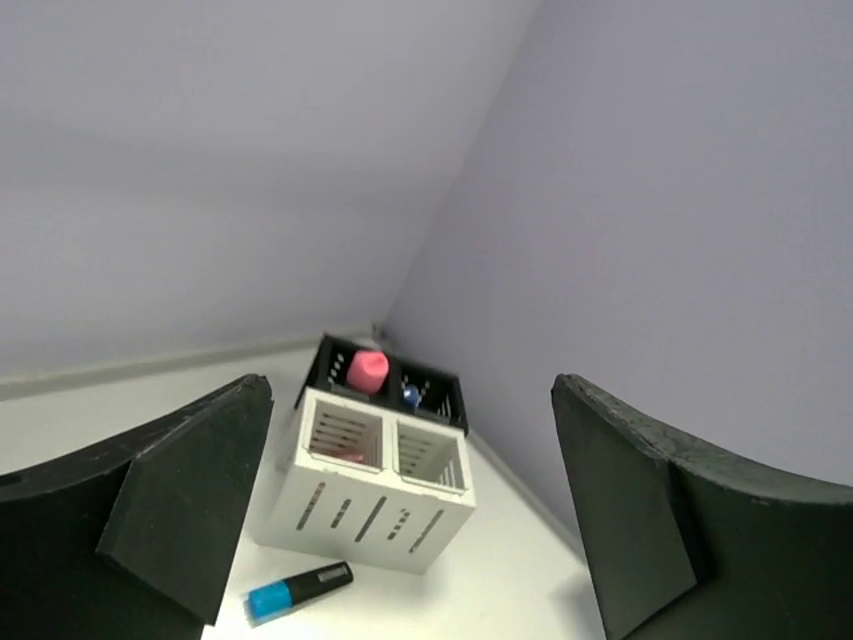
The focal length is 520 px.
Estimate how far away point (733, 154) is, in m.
0.576
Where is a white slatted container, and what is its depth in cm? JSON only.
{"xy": [389, 510], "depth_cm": 50.9}
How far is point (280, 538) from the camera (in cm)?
52.0
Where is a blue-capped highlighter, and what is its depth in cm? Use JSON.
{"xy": [285, 594], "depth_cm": 48.1}
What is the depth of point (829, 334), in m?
0.539
